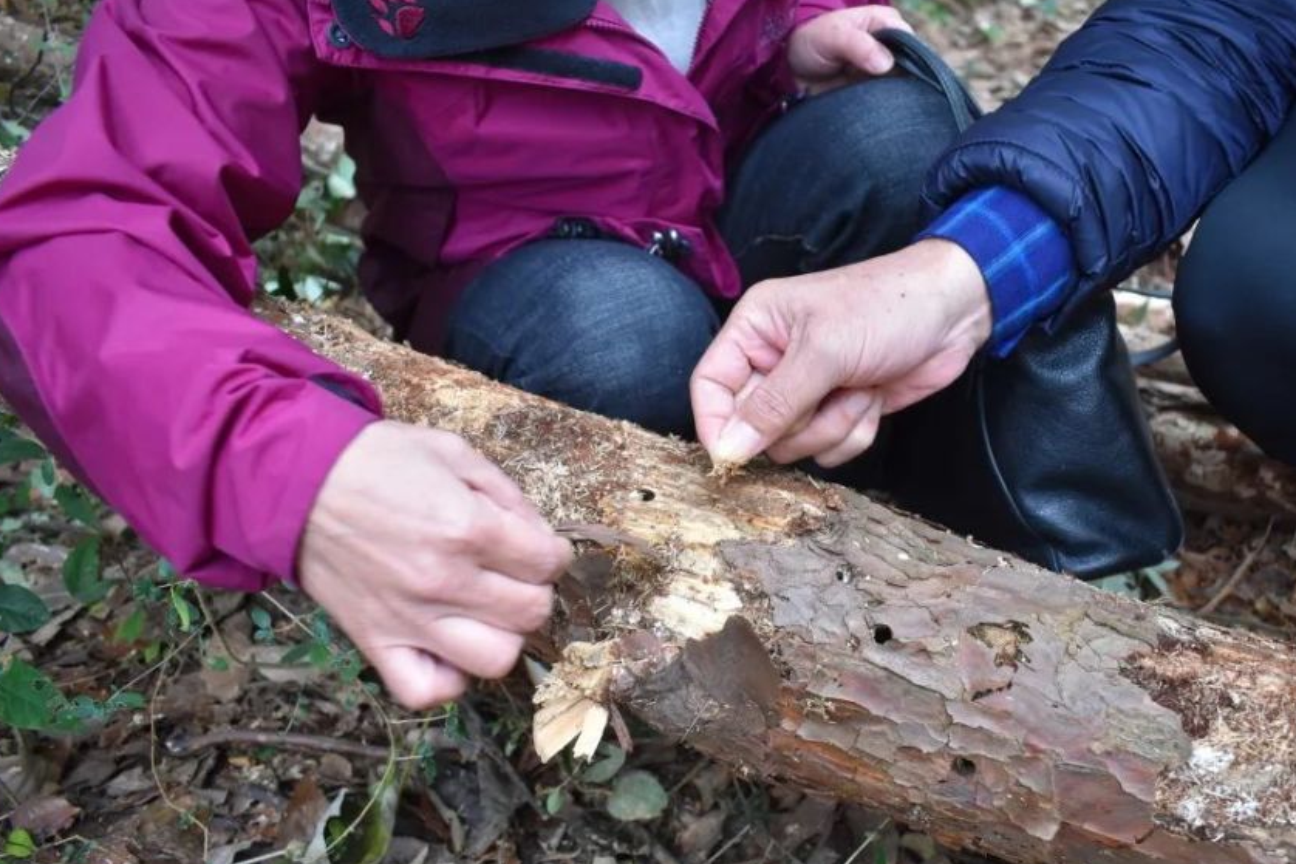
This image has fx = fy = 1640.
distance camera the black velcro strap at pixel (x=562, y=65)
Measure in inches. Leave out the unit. 29.5
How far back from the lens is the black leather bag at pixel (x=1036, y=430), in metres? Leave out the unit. 0.779
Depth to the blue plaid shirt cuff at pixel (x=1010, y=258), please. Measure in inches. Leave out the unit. 28.2
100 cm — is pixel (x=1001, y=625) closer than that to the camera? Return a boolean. True
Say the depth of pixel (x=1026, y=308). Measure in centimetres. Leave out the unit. 72.8
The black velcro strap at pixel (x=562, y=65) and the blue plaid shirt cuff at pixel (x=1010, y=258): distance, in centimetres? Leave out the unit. 22.3
